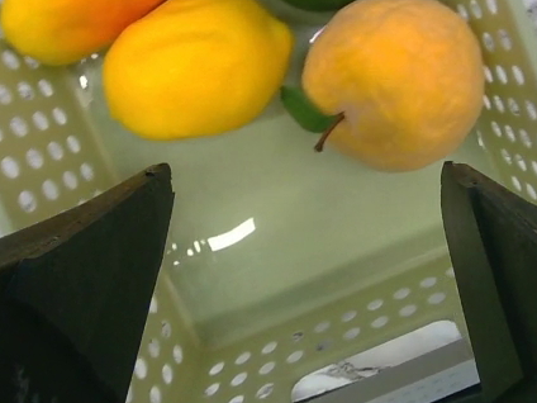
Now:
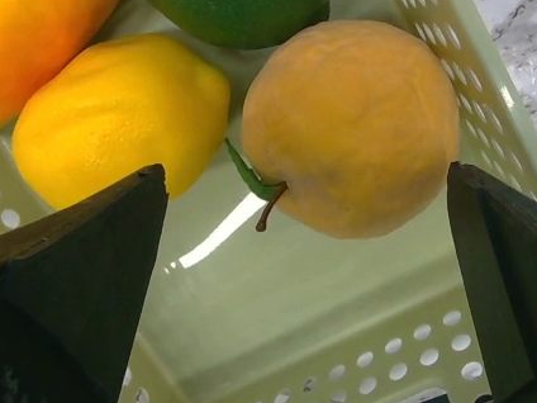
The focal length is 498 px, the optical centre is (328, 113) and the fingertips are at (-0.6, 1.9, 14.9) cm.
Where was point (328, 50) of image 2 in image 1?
[391, 6]
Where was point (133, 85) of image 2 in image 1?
[222, 20]
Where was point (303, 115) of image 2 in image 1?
[369, 52]
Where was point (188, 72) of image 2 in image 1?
[264, 20]
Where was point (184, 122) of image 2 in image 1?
[258, 58]
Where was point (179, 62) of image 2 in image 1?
[257, 11]
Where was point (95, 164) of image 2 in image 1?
[179, 86]
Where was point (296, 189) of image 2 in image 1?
[352, 118]
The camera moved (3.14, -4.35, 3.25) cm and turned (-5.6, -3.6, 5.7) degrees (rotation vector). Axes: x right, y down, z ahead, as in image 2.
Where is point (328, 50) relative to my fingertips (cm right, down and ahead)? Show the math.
Match in image 1: (391, 6)
Lens distortion: small
Without the rotation = (391, 6) rotated by (5.6, 3.6, -5.7) degrees = (411, -55)
Parallax in y = -55 − 50 = -105 px
Pixels from centre = -55 − 113 = -168 px
Depth = (focal length × move down − pixels from centre × move ahead) ÷ parallax = (498 × (-4.35) − (-168) × 3.25) ÷ (-105) = (-2166.3 − (-546)) ÷ (-105) = -1620.3 ÷ (-105) = 15.4 cm
Right of the camera = (x − centre x) × depth ÷ focal length = (328 − 328) × 15.4 ÷ 498 = 0.0 cm
Down from the camera = (y − centre y) × depth ÷ focal length = (50 − 113) × 15.4 ÷ 498 = -1.9 cm
From the fingertips = (right, down, depth) − fingertips = (0.0, -1.9, 15.4) − (-0.6, 1.9, 14.9) = (0.6, -3.8, 0.5) cm
Between the fingers? no
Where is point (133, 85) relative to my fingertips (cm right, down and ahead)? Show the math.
Match in image 1: (222, 20)
Lens distortion: small
Without the rotation = (222, 20) rotated by (5.6, 3.6, -5.7) degrees = (241, -20)
Parallax in x = 241 − 133 = 108 px
Pixels from centre = 241 − 328 = -87 px
Depth = (focal length × move right − pixels from centre × move ahead) ÷ parallax = (498 × 3.14 − (-87) × 3.25) ÷ 108 = (1563.72 − (-282.75)) ÷ 108 = 1846.47 ÷ 108 = 17.1 cm
Right of the camera = (x − centre x) × depth ÷ focal length = (133 − 328) × 17.1 ÷ 498 = -6.7 cm
Down from the camera = (y − centre y) × depth ÷ focal length = (85 − 113) × 17.1 ÷ 498 = -1.0 cm
From the fingertips = (right, down, depth) − fingertips = (-6.7, -1.0, 17.1) − (-0.6, 1.9, 14.9) = (-6.1, -2.9, 2.2) cm
Between the fingers? no
